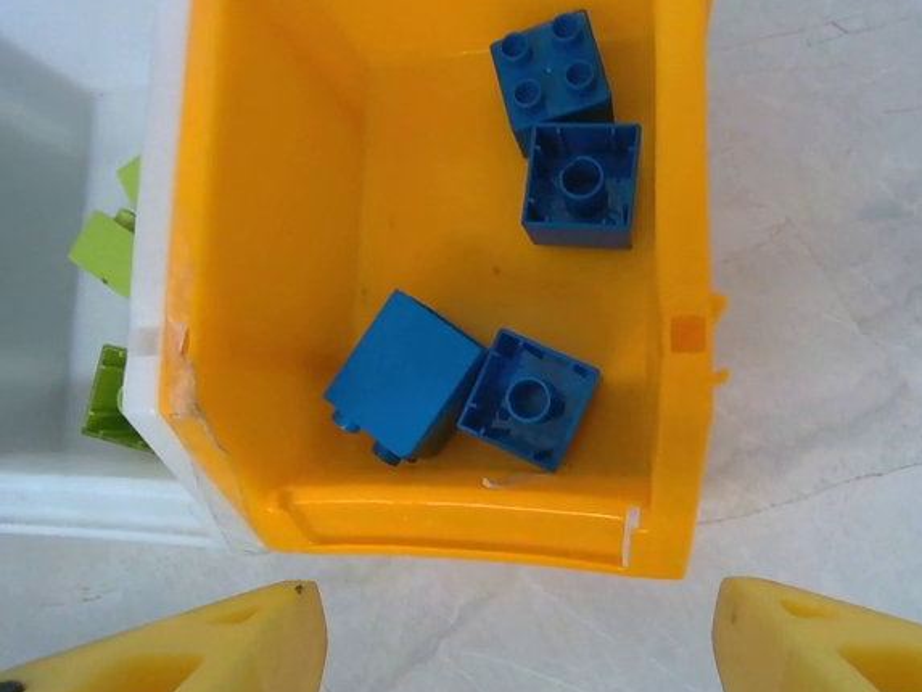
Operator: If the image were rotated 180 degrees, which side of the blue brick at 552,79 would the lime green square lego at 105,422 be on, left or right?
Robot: Right
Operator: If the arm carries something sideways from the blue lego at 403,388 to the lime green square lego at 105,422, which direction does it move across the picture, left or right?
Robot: Left
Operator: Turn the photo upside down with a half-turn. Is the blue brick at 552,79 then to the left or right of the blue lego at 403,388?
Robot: Left
